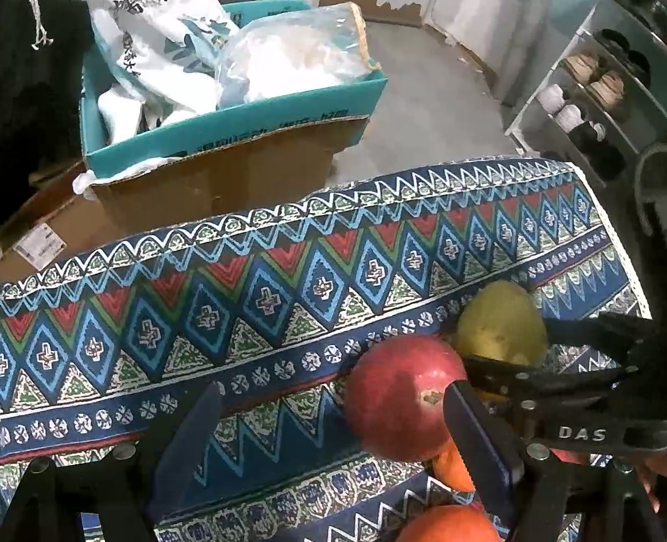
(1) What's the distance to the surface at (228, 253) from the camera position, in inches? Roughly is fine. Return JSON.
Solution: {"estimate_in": 7}
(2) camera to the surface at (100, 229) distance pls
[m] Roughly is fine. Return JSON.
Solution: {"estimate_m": 0.47}
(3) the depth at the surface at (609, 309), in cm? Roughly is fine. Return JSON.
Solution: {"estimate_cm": 26}
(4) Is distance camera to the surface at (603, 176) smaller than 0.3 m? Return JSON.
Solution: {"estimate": false}
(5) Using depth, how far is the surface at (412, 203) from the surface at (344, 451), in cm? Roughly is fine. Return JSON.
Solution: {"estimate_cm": 17}
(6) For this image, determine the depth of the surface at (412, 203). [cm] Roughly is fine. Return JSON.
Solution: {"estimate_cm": 23}
